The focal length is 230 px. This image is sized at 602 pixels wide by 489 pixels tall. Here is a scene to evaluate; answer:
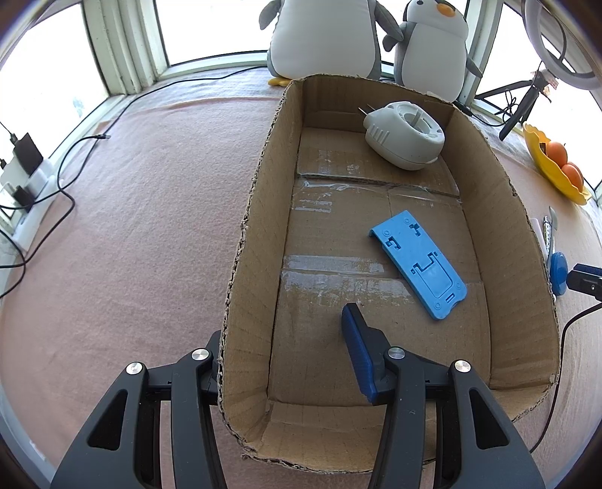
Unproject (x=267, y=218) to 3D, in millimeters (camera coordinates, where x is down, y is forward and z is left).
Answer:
(-15, 111, 15)

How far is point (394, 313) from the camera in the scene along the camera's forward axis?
12.7 cm

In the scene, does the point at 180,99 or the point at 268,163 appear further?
the point at 180,99

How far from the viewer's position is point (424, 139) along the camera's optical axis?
0.139m

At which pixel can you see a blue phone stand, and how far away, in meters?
(418, 260), 0.137 meters

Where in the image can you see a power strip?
(26, 188)

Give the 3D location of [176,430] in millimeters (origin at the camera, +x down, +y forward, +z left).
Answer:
(48, 42, 33)

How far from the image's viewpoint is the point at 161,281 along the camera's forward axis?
0.464 ft

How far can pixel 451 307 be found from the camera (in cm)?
12.3

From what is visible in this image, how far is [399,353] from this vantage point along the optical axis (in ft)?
0.245

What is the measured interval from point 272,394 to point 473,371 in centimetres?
9.7

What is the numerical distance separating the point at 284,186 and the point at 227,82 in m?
0.318

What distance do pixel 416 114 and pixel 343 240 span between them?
5.20 inches

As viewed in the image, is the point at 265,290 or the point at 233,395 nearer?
the point at 233,395

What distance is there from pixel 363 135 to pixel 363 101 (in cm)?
3.7

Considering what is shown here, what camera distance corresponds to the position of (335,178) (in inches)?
7.04

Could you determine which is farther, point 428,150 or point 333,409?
point 428,150

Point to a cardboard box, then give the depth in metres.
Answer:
(260, 211), 0.101 metres

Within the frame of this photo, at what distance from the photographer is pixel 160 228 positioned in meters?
0.162

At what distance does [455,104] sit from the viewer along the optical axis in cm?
30.5
